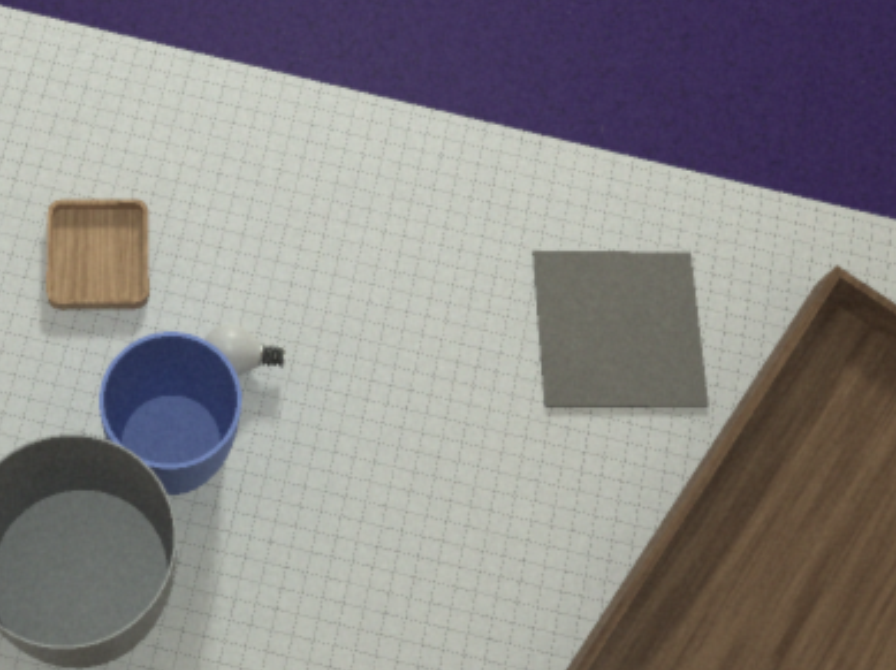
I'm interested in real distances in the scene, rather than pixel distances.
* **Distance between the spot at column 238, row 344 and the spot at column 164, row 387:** 0.050 meters
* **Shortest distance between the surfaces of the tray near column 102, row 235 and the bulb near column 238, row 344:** 0.043 meters
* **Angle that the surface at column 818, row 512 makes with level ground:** 0°
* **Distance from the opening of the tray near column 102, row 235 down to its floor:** 0.009 meters
